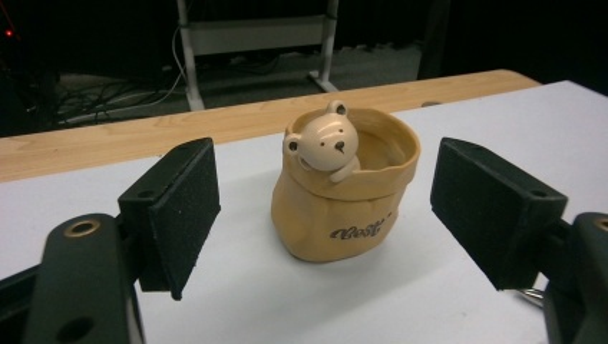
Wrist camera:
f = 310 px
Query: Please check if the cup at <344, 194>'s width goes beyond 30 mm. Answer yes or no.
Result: yes
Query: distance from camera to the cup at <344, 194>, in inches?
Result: 6.4 in
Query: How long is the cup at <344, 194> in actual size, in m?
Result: 0.100 m
